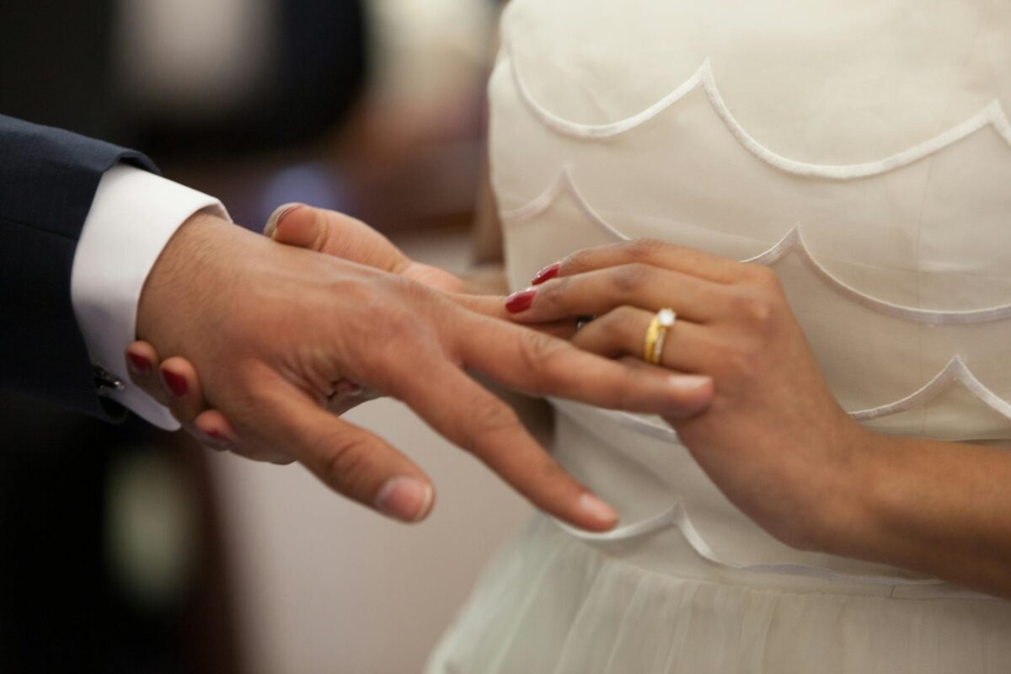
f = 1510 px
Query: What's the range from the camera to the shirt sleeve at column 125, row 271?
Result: Roughly 21.2 in from the viewpoint.
